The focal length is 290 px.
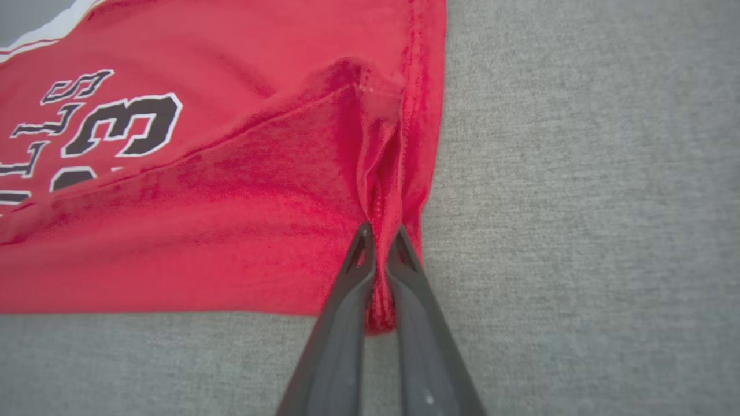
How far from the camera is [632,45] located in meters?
0.11

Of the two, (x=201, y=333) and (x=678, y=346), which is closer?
(x=678, y=346)

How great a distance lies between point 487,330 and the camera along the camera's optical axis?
88mm

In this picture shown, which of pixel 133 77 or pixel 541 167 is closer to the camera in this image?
pixel 541 167

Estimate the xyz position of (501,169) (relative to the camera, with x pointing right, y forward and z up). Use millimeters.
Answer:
(48, 104, 14)

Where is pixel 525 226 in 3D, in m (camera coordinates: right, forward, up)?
(0.052, 0.096, -0.007)

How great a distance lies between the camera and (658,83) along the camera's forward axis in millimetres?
103

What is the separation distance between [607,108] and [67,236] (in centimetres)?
24.0

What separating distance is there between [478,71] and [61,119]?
24.8 cm

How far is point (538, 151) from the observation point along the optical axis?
103 mm

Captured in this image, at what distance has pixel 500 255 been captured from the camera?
9.4 centimetres

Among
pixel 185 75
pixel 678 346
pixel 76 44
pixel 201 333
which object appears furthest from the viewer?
pixel 76 44

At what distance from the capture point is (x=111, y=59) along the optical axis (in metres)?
0.19

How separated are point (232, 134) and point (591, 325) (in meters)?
0.14

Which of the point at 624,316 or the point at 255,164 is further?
the point at 255,164

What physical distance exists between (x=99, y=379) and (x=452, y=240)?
155mm

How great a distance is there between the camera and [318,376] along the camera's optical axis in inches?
2.28

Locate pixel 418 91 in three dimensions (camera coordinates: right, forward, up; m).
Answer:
(0.020, 0.116, 0.047)

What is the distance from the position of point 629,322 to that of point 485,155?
2.66 inches

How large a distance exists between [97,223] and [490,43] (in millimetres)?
199

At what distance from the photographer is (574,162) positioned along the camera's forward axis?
3.91 inches

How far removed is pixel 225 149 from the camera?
0.12 metres

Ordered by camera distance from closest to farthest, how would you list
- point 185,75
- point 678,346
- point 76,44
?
point 678,346 → point 185,75 → point 76,44
